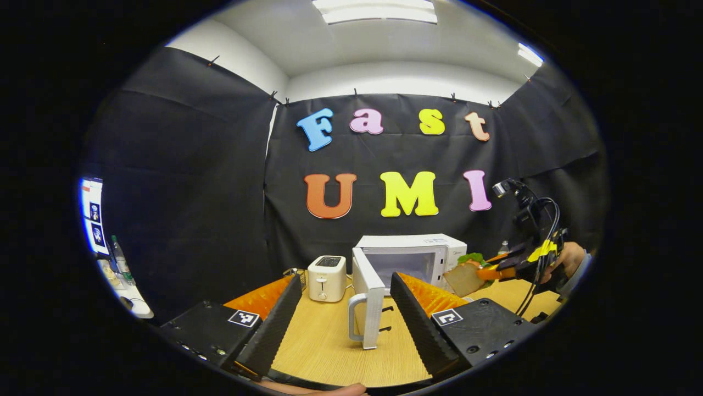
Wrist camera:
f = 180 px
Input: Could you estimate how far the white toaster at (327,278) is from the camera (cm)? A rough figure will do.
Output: Approx. 50 centimetres
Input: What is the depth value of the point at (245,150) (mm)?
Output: Approx. 825 millimetres
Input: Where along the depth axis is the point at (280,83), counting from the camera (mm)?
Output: Approx. 1642 millimetres
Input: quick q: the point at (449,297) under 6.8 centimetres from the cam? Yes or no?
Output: No
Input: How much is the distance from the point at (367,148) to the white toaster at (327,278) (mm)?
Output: Approx. 828 millimetres
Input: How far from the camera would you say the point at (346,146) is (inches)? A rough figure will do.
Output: Approx. 40 inches
